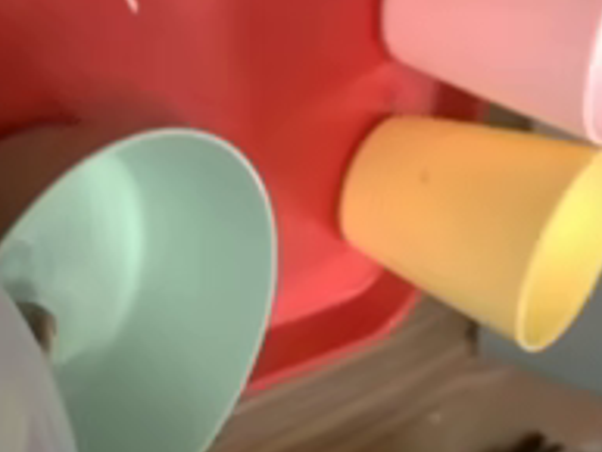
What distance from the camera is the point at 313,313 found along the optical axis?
41.9 centimetres

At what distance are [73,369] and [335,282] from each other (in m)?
0.15

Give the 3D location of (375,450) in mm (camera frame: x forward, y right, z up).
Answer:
(524, 35, -113)

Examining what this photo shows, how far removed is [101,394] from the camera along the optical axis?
0.30 m

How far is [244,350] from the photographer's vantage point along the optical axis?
0.30m

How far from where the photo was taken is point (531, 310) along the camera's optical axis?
0.39m

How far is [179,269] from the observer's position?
30.5 centimetres

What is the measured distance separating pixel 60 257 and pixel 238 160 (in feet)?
0.20

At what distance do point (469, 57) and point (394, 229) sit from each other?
0.07 meters

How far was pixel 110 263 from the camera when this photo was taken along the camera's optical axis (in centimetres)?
30.6

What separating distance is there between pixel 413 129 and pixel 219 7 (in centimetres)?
11.2

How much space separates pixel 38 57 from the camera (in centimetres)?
25.9

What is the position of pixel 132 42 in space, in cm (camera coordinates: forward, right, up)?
(28.5, -4.8, 5.2)

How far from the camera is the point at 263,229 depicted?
0.29 m

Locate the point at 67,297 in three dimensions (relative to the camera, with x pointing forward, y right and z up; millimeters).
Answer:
(294, -70, -21)

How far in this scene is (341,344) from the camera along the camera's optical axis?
1.378 feet
